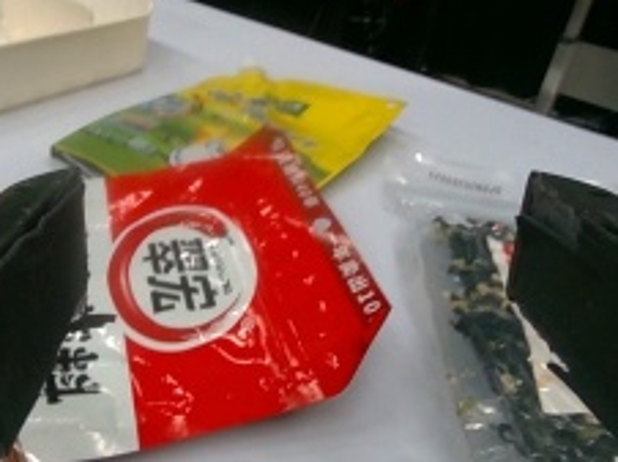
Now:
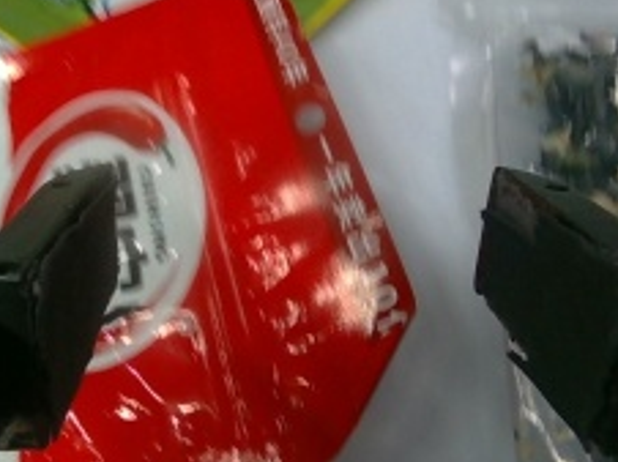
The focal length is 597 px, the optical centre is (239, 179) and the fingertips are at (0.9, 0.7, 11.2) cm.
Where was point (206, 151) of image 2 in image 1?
[254, 237]
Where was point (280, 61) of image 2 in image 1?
[301, 196]
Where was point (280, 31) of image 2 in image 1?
[299, 181]
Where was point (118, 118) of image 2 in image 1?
[193, 218]
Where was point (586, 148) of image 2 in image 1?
[474, 265]
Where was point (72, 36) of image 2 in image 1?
[157, 171]
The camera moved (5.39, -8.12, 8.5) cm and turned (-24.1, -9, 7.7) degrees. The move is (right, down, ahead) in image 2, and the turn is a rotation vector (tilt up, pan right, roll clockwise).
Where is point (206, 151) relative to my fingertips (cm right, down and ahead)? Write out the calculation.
Same point in image 1: (254, 237)
Lens distortion: small
With the camera's turn undone = (254, 237) rotated by (24.1, 9, -7.7) degrees = (344, -32)
Shift in y = -32 - 151 = -183 px
Pixels from centre = -32 - 179 = -211 px
Depth = (focal length × move down - pixels from centre × move ahead) / shift = (597 × (-8.12) - (-211) × 8.5) / (-183) = (-4847.64 - (-1793.5)) / (-183) = -3054.14 / (-183) = 16.7 cm
Right of the camera = (x - centre x) × depth / focal length = (206 - 239) × 16.7 / 597 = -0.9 cm
Down from the camera = (y - centre y) × depth / focal length = (151 - 179) × 16.7 / 597 = -0.8 cm
Offset = (right, down, depth) - fingertips = (-0.9, -0.8, 16.7) - (0.9, 0.7, 11.2) = (-1.8, -1.5, 5.5) cm
Between the fingers? no
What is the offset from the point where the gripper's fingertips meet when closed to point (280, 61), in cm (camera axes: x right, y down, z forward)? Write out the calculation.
Same point in image 1: (301, 196)
Lens distortion: small
With the camera's turn undone = (301, 196) rotated by (24.1, 9, -7.7) degrees = (393, -88)
Shift in y = -88 - 61 = -149 px
Pixels from centre = -88 - 179 = -267 px
Depth = (focal length × move down - pixels from centre × move ahead) / shift = (597 × (-8.12) - (-267) × 8.5) / (-149) = (-4847.64 - (-2269.5)) / (-149) = -2578.14 / (-149) = 17.3 cm
Right of the camera = (x - centre x) × depth / focal length = (280 - 239) × 17.3 / 597 = 1.2 cm
Down from the camera = (y - centre y) × depth / focal length = (61 - 179) × 17.3 / 597 = -3.4 cm
Offset = (right, down, depth) - fingertips = (1.2, -3.4, 17.3) - (0.9, 0.7, 11.2) = (0.3, -4.1, 6.1) cm
Between the fingers? no
